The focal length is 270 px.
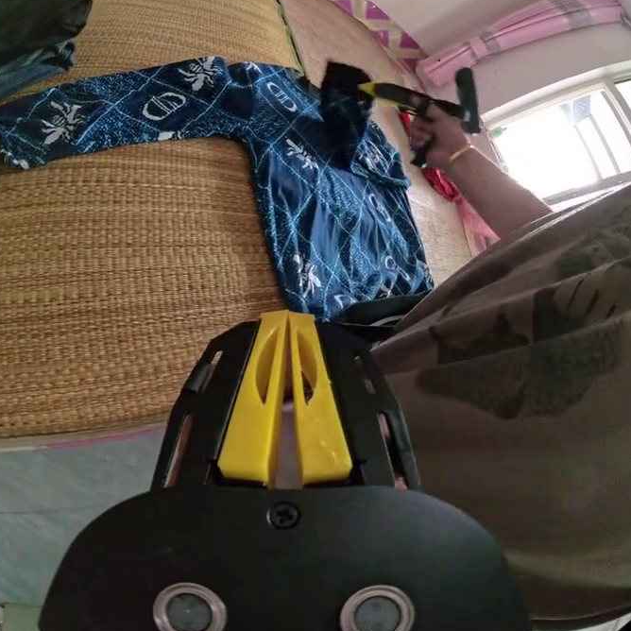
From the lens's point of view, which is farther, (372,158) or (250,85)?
(372,158)

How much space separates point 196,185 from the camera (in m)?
0.309

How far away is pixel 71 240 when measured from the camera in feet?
0.672

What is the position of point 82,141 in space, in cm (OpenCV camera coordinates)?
(-28.1, -21.5, 20.0)

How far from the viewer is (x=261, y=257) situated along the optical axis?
36.2 centimetres

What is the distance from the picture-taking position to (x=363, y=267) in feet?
1.683

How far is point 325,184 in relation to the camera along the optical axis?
46.6 cm

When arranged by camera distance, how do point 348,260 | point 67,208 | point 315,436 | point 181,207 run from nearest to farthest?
point 315,436 → point 67,208 → point 181,207 → point 348,260

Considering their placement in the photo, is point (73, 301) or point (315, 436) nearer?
point (315, 436)

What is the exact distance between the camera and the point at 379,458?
2.56 inches

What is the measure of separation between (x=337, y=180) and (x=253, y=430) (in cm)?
53.0

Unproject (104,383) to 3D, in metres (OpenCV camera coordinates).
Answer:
(-0.217, 0.073, 0.215)

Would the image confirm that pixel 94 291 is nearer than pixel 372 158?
Yes

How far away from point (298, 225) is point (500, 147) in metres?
1.927

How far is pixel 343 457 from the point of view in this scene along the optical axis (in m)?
0.065

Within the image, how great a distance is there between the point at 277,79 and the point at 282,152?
23.4 cm

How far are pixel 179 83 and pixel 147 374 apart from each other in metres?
0.440

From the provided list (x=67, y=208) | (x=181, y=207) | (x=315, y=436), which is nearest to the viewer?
(x=315, y=436)

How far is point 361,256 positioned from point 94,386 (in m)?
0.482

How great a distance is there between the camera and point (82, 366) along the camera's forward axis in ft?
0.665

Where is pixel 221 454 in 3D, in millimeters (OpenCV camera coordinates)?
(-25, 38, 63)

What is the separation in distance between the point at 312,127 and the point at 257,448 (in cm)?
60.6

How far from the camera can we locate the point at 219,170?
1.096 feet
